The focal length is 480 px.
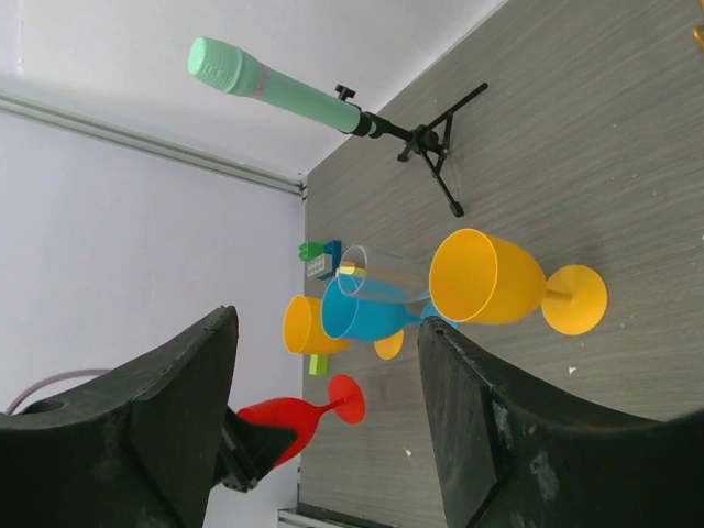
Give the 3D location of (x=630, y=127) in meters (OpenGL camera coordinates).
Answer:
(0.285, 0.140, -0.493)

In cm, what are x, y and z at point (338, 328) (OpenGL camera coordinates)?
(-1.8, -8.2, -60.4)

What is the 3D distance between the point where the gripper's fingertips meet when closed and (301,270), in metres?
0.999

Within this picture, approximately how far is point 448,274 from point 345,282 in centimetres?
11.1

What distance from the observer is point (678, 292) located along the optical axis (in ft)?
1.408

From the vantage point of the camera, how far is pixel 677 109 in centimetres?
45.9

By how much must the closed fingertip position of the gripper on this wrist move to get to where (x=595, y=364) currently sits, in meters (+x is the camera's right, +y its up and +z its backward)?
(0.250, -0.083, -0.329)

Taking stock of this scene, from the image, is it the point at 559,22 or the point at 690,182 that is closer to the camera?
the point at 690,182

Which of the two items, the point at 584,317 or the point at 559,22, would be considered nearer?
the point at 584,317

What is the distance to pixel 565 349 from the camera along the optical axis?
0.507 m

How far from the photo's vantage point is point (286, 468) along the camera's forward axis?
97.4cm

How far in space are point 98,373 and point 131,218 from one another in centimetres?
30.8

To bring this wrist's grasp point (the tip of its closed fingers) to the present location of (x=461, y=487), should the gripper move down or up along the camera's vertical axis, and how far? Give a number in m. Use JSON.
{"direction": "down", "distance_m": 0.028}

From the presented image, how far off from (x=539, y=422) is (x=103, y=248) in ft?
3.171

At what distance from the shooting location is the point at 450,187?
2.301ft

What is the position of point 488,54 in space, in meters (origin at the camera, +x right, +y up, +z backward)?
(0.195, 0.300, -0.685)

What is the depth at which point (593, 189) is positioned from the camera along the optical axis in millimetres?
514

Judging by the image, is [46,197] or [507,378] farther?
[46,197]

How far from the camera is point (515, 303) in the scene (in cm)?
41.3

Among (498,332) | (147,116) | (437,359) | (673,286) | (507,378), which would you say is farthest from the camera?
(147,116)

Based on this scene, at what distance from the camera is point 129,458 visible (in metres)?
0.069

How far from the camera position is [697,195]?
430mm

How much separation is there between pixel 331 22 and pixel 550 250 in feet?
1.579

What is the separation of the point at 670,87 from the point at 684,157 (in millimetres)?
77

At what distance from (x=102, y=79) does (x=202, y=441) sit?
0.910 metres

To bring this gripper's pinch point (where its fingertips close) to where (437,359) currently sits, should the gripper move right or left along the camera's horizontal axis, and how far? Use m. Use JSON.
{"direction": "right", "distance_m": 0.030}

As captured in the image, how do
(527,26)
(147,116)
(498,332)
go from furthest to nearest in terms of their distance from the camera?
(147,116) > (527,26) > (498,332)
